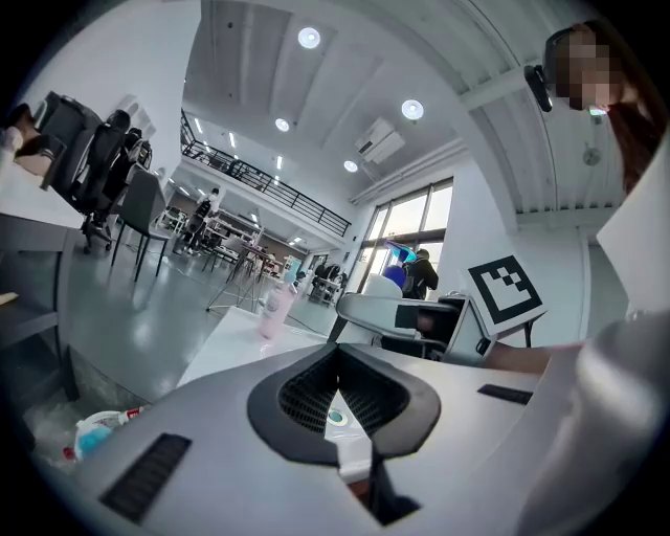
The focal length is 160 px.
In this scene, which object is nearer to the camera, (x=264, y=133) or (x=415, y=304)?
(x=415, y=304)

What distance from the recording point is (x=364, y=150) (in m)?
4.00

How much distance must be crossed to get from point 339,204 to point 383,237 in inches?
117.56

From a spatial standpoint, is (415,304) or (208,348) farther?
(208,348)

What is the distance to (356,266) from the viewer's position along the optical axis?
567.5 cm

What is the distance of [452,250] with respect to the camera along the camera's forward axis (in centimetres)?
246.7

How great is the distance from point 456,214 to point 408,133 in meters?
2.94

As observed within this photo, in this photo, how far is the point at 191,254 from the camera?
274.3 centimetres

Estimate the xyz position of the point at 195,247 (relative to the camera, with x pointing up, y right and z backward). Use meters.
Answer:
(0.445, -3.434, -3.101)

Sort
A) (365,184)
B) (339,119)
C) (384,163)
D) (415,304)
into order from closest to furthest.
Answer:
1. (415,304)
2. (339,119)
3. (384,163)
4. (365,184)

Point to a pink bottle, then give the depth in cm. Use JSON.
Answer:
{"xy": [273, 310], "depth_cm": 34.0}

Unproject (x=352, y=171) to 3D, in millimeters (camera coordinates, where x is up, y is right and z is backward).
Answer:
(3495, 586, -5323)

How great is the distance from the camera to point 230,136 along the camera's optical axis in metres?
5.19

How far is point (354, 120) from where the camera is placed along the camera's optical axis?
13.325 ft

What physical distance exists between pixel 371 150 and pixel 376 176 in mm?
1181

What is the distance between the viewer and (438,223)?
10.954ft

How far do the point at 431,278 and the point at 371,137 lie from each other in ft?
14.87

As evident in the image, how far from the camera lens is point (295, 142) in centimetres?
554.7
